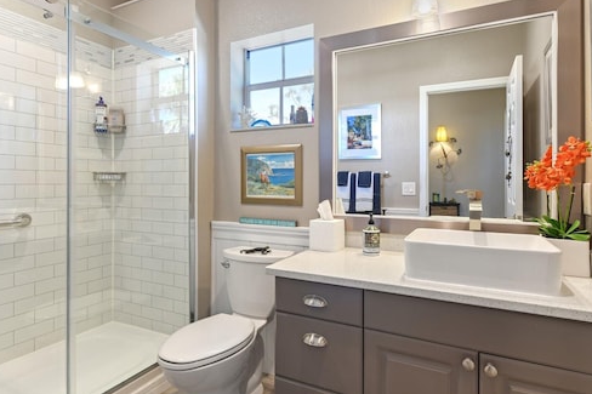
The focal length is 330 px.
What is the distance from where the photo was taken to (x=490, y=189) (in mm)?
1496

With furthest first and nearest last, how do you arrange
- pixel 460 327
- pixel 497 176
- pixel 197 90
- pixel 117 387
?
1. pixel 197 90
2. pixel 117 387
3. pixel 497 176
4. pixel 460 327

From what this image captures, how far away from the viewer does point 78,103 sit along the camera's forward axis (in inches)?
85.2

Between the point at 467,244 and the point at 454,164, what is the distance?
1.60ft

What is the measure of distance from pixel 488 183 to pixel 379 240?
23.1 inches

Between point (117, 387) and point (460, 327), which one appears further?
point (117, 387)

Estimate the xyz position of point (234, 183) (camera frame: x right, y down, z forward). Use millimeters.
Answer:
(-410, -95, 2251)

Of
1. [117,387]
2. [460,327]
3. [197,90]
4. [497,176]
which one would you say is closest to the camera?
[460,327]

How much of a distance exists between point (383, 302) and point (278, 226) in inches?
37.4

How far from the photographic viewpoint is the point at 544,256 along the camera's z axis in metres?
1.01

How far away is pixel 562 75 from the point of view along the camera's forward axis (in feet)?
4.25

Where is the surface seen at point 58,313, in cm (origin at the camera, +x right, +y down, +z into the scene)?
(-156, 77, 229)

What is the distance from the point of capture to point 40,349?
87.3 inches

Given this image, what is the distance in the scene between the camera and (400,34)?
1.64m

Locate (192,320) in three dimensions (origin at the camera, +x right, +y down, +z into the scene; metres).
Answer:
(-0.69, 0.83, 2.27)

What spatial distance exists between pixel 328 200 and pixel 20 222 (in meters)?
1.90

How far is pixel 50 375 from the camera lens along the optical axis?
6.58ft

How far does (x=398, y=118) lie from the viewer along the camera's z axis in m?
1.69

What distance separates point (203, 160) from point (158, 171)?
39 cm

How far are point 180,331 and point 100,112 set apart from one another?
1642 millimetres

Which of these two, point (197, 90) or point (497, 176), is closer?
point (497, 176)

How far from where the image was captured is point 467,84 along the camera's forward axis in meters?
1.53

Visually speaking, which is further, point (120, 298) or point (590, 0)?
point (120, 298)
